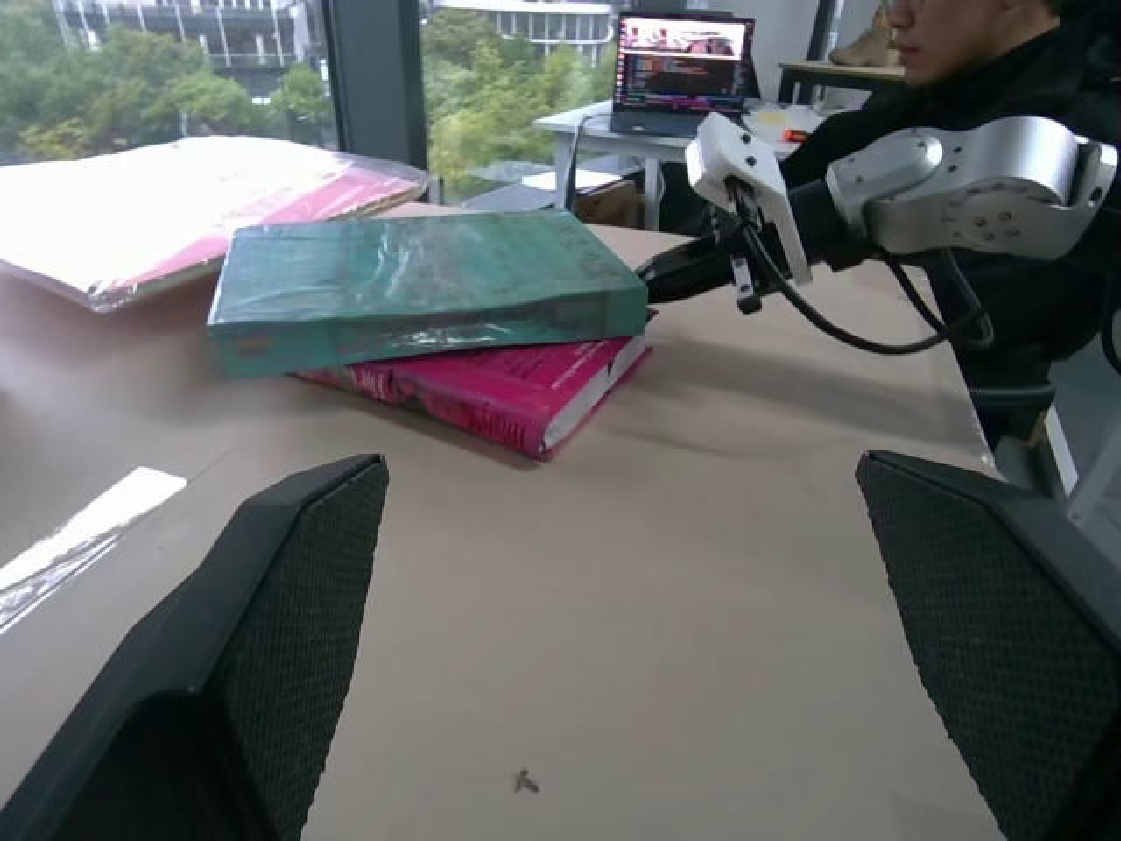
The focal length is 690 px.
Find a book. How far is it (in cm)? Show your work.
Position in the image: (363, 289)
Opposite edges: (212, 304), (633, 272)
Size in pixels = sqrt((633 - 212)^2 + (304 - 272)^2) = 422 px
True size: about 23.2 cm
Depth = focal length * true size / size in pixels = 690 * 23.2 / 422 = 37.9 cm
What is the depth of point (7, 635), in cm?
24.3
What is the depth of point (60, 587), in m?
0.262
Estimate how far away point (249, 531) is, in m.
0.072
